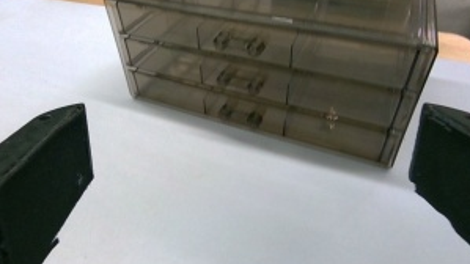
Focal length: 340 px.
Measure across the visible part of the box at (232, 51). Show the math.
Real size ~ 23.0 cm
Edges: (116, 41), (428, 69)
Apparent size = sqrt((428 - 116)**2 + (69 - 41)**2) = 313 px
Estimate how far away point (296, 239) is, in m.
0.213
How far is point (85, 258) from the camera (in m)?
0.213
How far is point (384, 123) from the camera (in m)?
0.227
